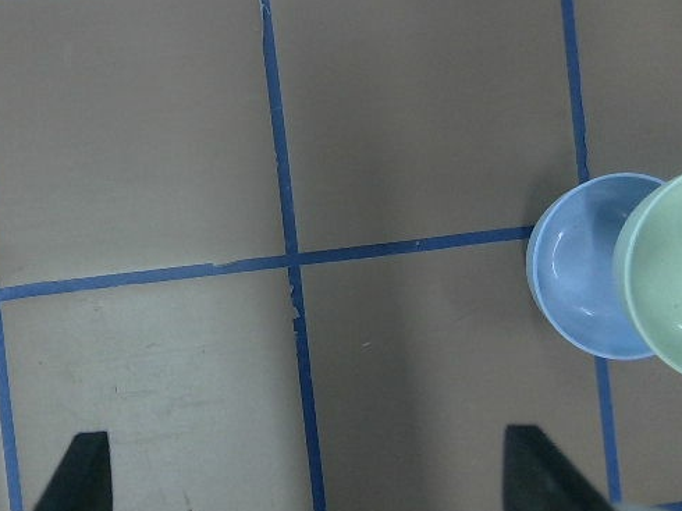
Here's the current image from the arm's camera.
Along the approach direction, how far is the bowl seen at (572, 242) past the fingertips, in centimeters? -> 35.9cm
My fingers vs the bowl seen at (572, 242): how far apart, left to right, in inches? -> 9.7in right
